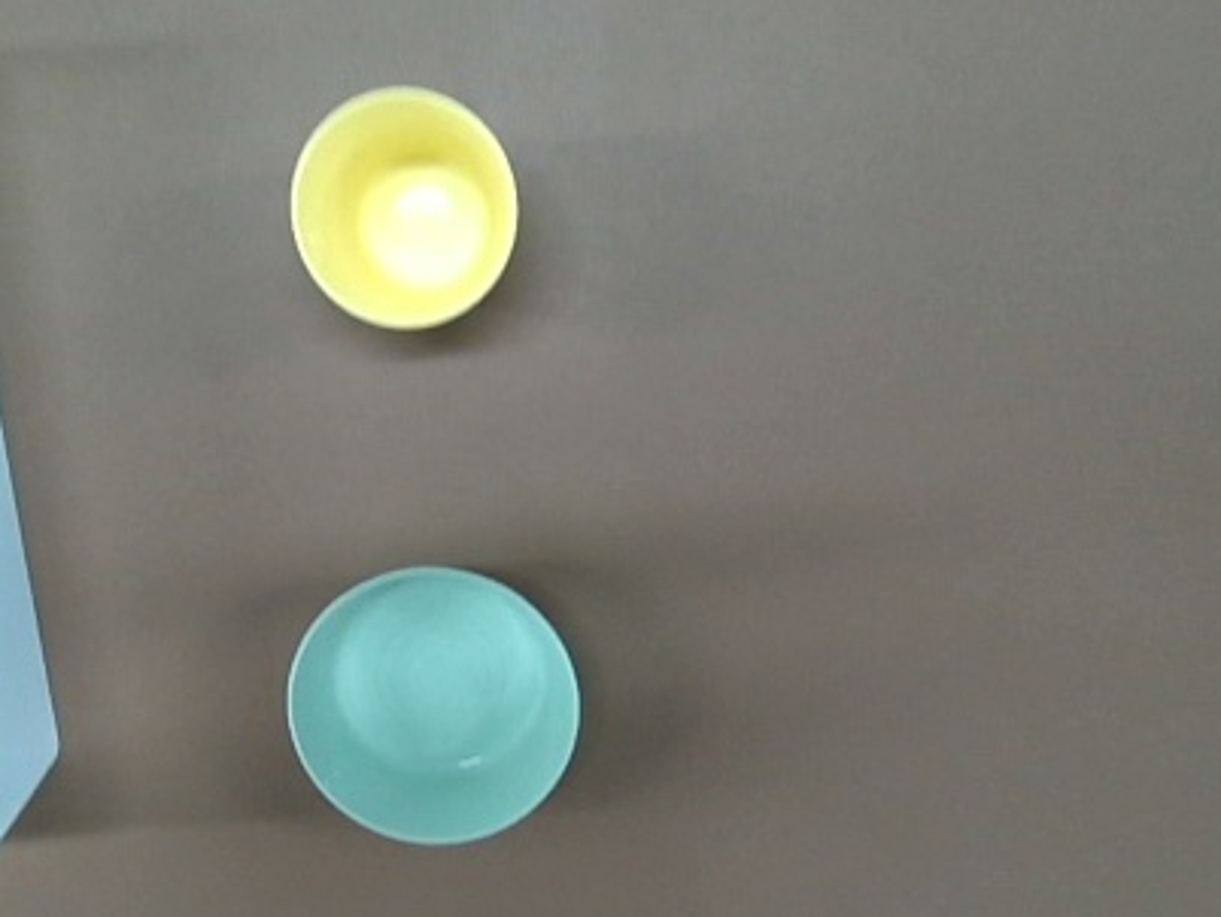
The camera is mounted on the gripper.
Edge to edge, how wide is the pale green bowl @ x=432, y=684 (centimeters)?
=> ~12.2 centimeters.
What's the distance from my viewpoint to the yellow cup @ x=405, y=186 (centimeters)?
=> ~46.3 centimeters.
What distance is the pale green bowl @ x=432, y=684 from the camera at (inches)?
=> ~20.7 inches.
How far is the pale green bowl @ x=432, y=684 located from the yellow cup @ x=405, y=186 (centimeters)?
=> ~21.0 centimeters.
